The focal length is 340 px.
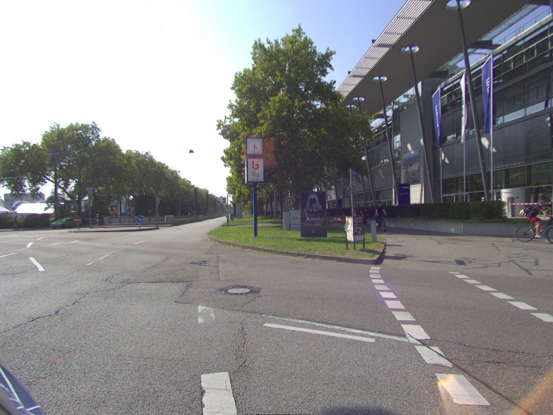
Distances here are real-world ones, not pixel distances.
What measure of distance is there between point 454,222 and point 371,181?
103 ft

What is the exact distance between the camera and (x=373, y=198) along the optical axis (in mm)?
50580

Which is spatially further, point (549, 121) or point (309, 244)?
point (549, 121)

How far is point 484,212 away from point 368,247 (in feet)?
32.8

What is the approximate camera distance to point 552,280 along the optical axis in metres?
7.74

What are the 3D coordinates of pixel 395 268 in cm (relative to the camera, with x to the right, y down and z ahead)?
(341, 168, 981)

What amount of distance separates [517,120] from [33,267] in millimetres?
37336

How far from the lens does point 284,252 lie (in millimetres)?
12916

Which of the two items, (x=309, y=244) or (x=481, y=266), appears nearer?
(x=481, y=266)

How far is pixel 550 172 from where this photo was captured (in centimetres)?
3540

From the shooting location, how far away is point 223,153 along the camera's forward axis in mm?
30550

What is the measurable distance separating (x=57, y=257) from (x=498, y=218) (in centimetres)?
2047

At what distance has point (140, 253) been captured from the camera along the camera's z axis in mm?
12761

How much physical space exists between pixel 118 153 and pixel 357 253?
58.9 meters

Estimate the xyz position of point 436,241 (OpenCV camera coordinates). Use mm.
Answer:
(7272, 1515, 15622)

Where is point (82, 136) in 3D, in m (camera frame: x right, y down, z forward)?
(-32.98, -11.65, 58.74)

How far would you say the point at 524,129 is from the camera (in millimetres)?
30710

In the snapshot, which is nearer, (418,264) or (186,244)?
(418,264)

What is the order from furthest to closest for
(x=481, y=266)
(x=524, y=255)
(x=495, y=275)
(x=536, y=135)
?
(x=536, y=135) → (x=524, y=255) → (x=481, y=266) → (x=495, y=275)

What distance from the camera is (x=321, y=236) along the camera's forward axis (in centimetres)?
1818

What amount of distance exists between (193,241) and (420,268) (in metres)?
13.0

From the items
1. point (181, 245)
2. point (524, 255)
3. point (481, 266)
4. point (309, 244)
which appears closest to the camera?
point (481, 266)

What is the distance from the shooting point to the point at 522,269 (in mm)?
9052
